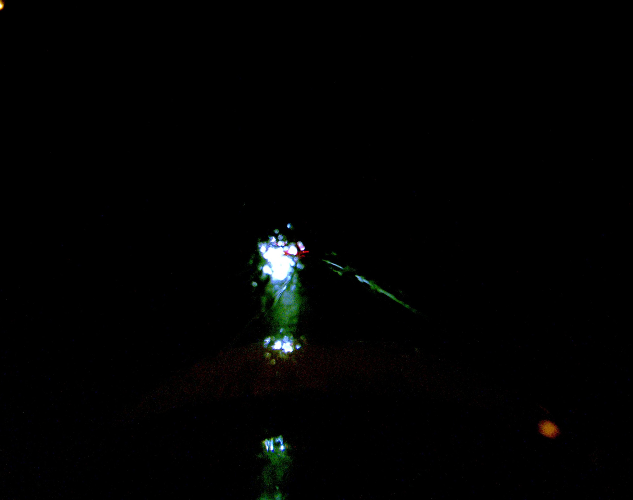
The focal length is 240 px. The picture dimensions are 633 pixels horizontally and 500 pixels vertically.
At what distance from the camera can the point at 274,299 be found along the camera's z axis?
771 centimetres

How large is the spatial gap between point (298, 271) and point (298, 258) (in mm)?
31972

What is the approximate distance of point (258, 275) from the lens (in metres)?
15.2

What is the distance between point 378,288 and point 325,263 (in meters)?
19.0

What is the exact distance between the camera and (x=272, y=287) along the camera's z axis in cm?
1021

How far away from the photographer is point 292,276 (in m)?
14.0

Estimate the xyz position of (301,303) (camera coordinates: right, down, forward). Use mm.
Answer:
(-595, 1642, 7173)

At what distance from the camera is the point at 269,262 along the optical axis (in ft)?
107

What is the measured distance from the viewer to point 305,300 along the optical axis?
750 cm

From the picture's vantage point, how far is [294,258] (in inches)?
1957

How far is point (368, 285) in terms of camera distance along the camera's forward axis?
10256 mm

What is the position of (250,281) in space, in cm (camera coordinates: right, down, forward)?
(-359, 167, 1214)

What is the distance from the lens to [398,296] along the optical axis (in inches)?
289

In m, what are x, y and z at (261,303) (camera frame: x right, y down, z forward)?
(-1.74, 1.58, 6.88)
